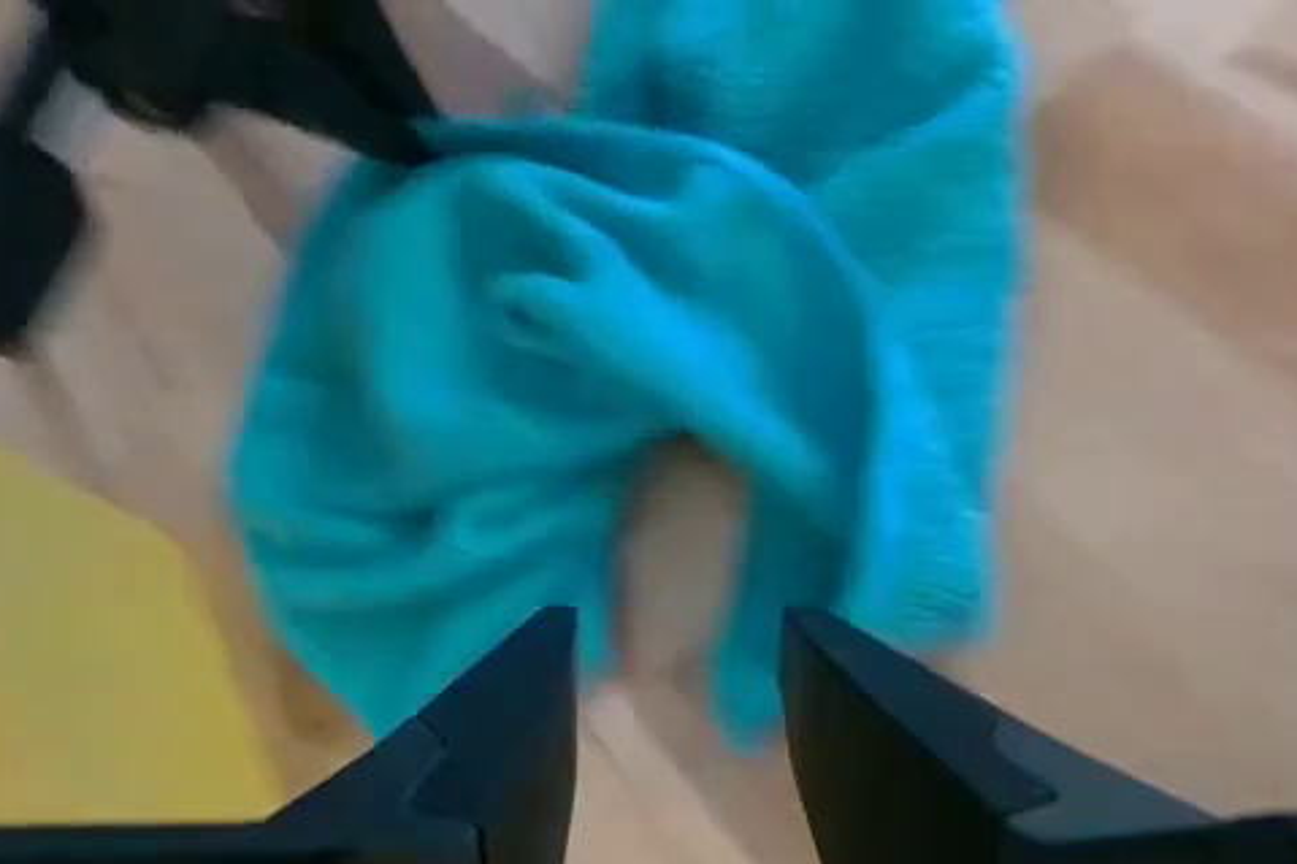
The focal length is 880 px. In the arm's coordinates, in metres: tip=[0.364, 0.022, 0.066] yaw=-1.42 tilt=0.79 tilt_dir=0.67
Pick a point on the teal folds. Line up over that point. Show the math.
Teal folds: at (591, 383)
Going straight down, the gripper lands at: (827, 687)
Error right in the picture: about -0.038 m
Error up in the picture: about 0.060 m
Picture right, in the arm's axes = (cos(yaw), sin(yaw)) = (cos(-1.42), sin(-1.42)) = (0.150, -0.989)
Picture up, in the arm's axes = (-sin(yaw), cos(yaw)) = (0.989, 0.150)
Move = error right * picture right + error up * picture up = -0.038 * (0.150, -0.989) + 0.060 * (0.989, 0.150) = (0.054, 0.047) m
Goal = tip + move = (0.364, 0.022) + (0.054, 0.047) = (0.418, 0.069) m
Length of the move = sqrt(0.054^2 + 0.047^2) = 0.072 m
Lined up already (within 0.02 m)? 0.072 >= 0.02, so no
